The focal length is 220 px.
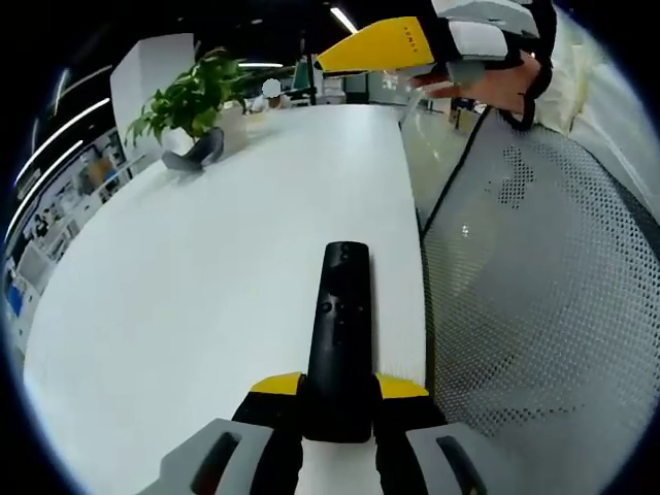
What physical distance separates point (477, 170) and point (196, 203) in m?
0.39

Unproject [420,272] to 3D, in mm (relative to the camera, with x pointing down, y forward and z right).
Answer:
(8, 178, 68)

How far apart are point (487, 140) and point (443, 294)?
158 millimetres

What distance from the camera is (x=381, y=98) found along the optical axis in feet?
14.20

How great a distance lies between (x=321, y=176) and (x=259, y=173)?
0.396 ft

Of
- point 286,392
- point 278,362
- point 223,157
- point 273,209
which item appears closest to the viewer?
point 286,392

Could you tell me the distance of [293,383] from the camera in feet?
0.29

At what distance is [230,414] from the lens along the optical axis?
0.10m

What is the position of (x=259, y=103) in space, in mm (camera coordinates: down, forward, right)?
(-1268, 1290, -646)

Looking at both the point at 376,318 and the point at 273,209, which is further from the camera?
the point at 273,209

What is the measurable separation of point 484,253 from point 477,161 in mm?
97

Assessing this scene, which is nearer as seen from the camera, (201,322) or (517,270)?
(517,270)

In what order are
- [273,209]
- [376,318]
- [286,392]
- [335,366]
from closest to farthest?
[286,392]
[335,366]
[376,318]
[273,209]

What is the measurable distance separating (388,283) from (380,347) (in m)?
0.06

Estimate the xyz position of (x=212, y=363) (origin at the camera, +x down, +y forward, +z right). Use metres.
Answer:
(0.074, 0.129, -0.095)

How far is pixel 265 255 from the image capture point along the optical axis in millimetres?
203

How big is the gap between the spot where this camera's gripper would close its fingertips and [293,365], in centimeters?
3.5

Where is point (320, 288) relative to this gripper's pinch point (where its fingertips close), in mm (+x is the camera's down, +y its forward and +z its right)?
(-34, 18, -11)

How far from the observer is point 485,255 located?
14.7 centimetres

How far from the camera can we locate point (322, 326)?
0.401 feet

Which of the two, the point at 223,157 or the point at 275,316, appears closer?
the point at 275,316

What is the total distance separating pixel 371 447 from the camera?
0.09m

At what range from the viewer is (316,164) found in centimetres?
35.1

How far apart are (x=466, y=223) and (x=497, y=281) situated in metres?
0.07

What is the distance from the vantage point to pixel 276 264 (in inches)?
7.66

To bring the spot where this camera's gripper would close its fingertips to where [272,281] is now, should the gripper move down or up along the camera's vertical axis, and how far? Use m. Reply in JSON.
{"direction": "up", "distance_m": 0.036}

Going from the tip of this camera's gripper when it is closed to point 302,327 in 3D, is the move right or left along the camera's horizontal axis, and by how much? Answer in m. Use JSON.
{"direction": "left", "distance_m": 0.025}
